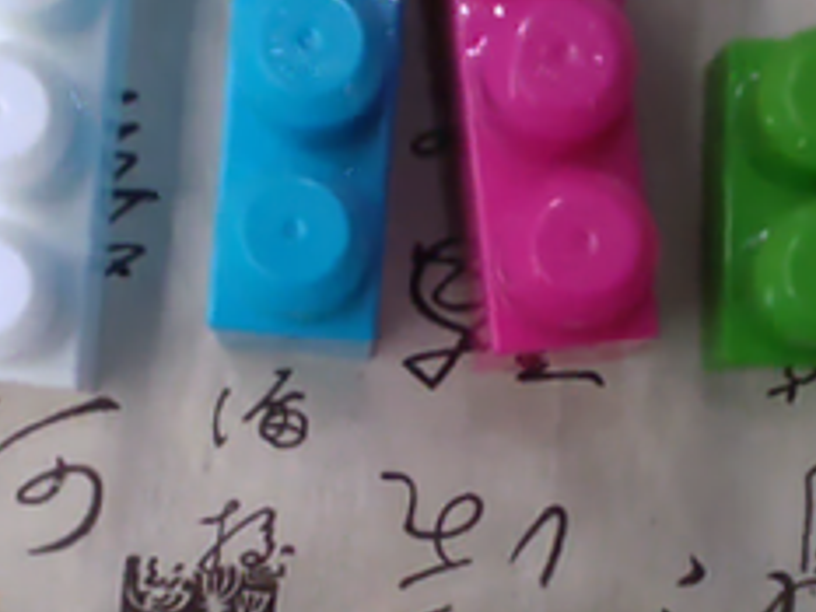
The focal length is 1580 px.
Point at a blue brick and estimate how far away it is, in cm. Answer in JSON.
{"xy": [302, 40], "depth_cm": 26.6}
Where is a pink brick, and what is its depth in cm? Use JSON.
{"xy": [558, 218], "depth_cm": 26.7}
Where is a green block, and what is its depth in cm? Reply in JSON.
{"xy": [800, 92], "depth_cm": 28.7}
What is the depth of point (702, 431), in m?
0.32
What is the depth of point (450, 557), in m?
0.32
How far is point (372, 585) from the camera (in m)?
0.32
